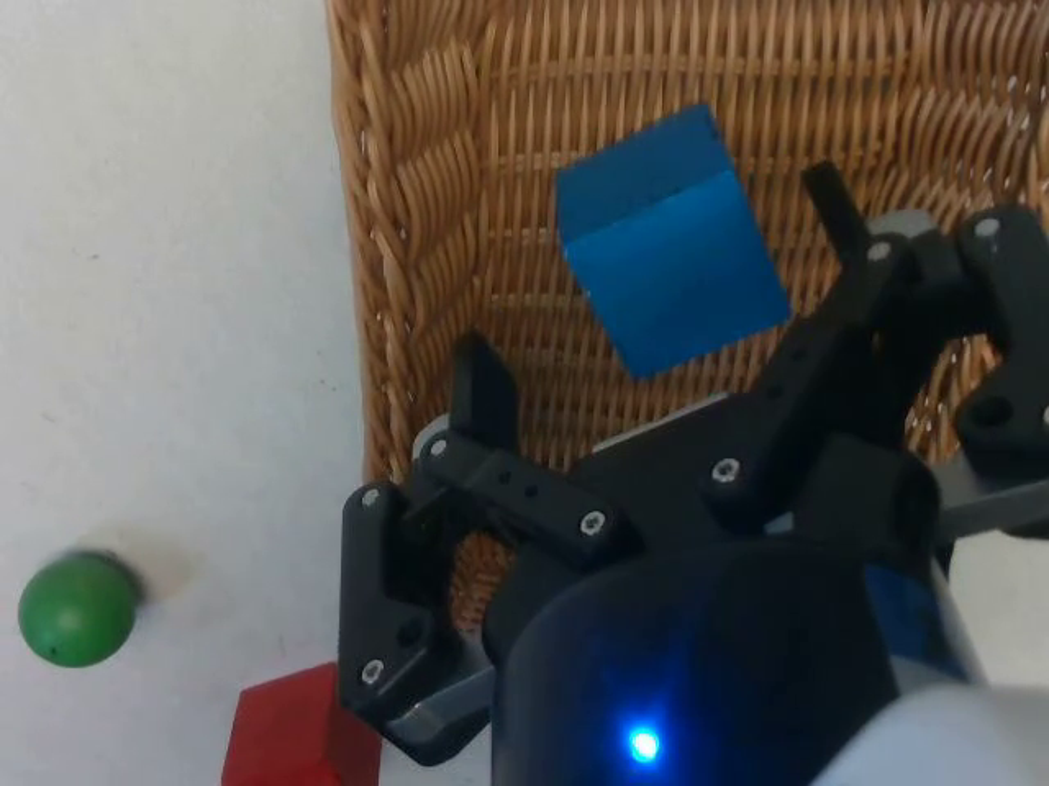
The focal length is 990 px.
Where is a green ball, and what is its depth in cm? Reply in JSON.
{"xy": [76, 608], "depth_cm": 38.3}
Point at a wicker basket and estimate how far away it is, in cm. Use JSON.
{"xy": [410, 198], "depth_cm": 27.0}
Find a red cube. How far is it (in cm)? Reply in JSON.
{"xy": [305, 731], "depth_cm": 42.9}
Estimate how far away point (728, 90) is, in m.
0.293
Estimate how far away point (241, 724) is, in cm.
44.8
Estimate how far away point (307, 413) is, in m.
0.375
